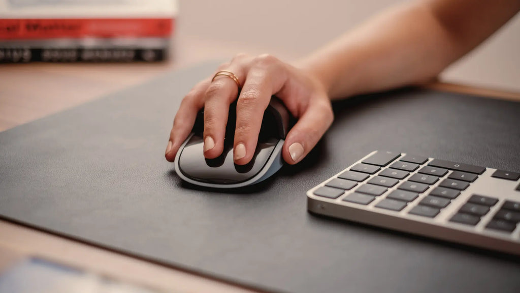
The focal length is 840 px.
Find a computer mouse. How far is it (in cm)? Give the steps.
Pixel: (225, 162)
Edges: (177, 174), (289, 129)
Apparent span = √((289 − 177)² + (174 − 129)²) = 121 px
Physical span ≈ 7.0 cm
Depth = focal length × physical span ÷ apparent span = 840 × 7.0 ÷ 121 = 48.6 cm
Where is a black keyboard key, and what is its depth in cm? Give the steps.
Pixel: (457, 166)
Edges: (428, 163), (484, 170)
Apparent span = √((484 − 428)² + (170 − 163)²) = 56 px
Physical span ≈ 3.2 cm
Depth = focal length × physical span ÷ apparent span = 840 × 3.2 ÷ 56 = 48.0 cm
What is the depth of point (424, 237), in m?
0.422
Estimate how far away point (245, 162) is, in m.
0.479
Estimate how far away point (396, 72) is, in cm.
66.5
